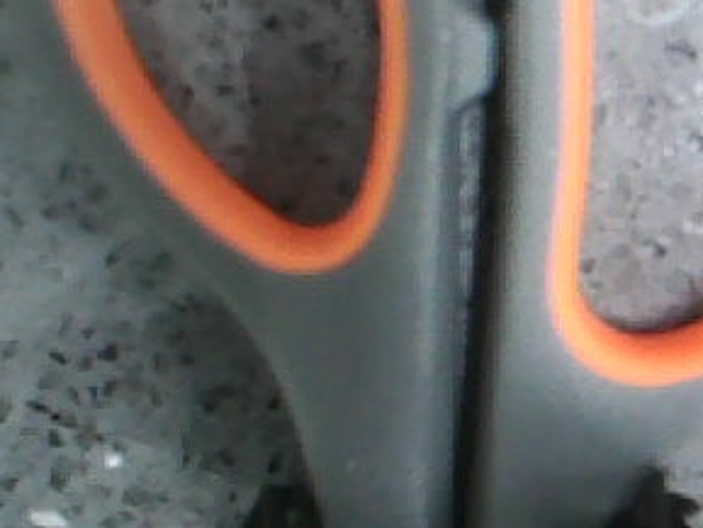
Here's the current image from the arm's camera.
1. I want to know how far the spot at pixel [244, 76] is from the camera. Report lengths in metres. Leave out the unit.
0.118
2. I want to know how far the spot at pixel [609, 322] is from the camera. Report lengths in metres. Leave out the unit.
0.118
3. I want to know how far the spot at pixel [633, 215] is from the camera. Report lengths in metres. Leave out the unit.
0.116
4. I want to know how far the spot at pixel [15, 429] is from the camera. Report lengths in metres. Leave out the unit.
0.129
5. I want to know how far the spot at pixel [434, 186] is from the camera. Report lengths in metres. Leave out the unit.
0.105
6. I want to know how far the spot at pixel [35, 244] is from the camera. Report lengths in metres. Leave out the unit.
0.125
